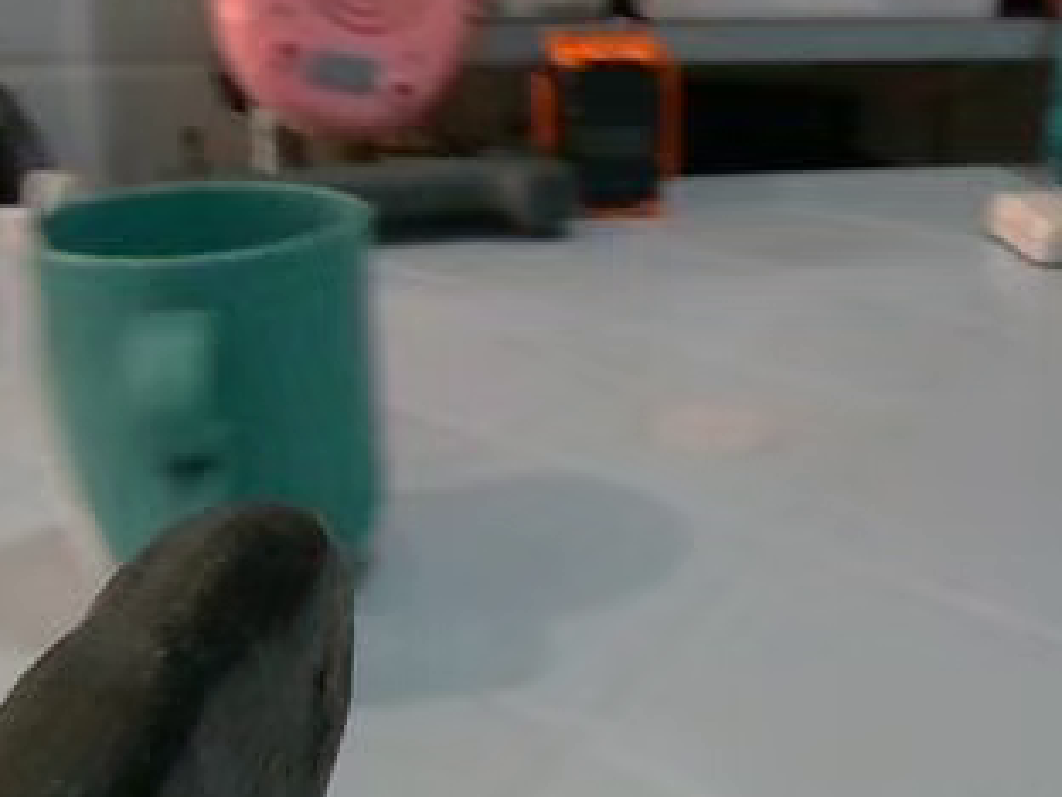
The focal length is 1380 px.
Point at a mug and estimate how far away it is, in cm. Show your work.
Location: (212, 372)
Edges: (42, 372), (376, 372)
Size in the image = 376 - 42 = 334 px
Physical size ≈ 7.6 cm
Depth = focal length * physical size / size in the image = 1380 * 7.6 / 334 = 31.4 cm
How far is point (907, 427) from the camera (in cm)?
46.8
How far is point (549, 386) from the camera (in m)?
0.49
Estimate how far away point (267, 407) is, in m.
0.31
